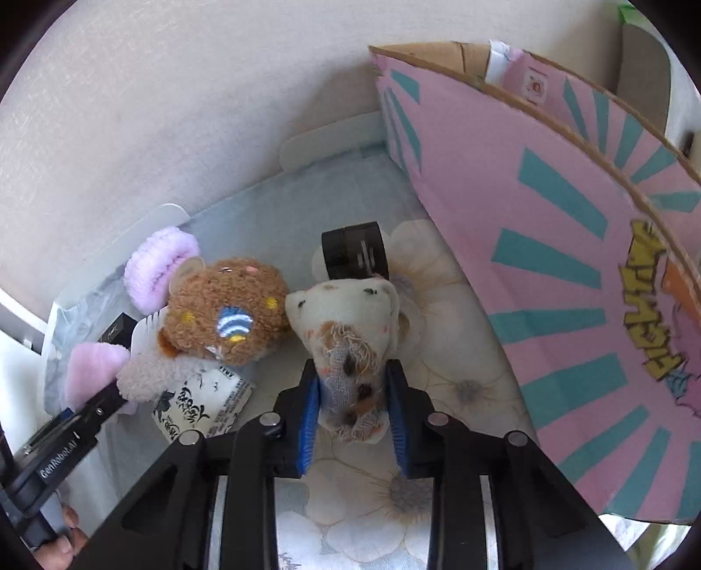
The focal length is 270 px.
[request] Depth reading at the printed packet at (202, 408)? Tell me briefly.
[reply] 10.6 centimeters.
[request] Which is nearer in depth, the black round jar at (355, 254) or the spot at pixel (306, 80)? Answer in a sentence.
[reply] It's the black round jar at (355, 254).
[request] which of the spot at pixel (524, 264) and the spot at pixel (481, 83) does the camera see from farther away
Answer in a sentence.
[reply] The spot at pixel (524, 264) sits farther back.
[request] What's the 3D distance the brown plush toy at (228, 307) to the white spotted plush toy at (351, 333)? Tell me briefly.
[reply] About 5.4 centimeters apart.
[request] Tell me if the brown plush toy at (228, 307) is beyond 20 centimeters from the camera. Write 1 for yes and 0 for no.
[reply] 0
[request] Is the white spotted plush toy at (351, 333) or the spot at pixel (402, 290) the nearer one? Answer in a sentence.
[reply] The white spotted plush toy at (351, 333) is in front.
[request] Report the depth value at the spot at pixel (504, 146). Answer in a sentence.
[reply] That's 6.7 centimeters.
